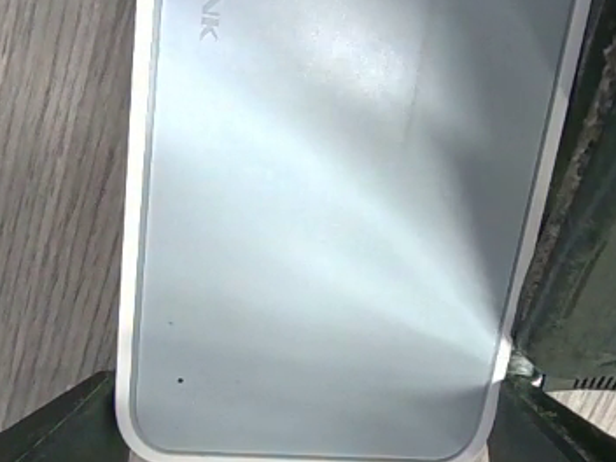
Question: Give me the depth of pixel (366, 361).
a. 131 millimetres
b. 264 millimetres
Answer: a

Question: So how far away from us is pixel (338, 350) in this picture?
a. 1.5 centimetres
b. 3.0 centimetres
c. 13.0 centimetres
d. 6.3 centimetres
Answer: c

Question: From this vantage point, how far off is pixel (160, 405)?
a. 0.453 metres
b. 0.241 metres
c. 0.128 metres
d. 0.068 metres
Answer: c

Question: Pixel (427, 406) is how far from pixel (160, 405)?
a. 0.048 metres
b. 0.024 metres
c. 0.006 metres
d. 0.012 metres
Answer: a

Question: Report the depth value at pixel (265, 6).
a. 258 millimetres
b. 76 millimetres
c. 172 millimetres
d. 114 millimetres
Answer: d

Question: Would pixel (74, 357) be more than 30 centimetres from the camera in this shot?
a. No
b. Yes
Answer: a

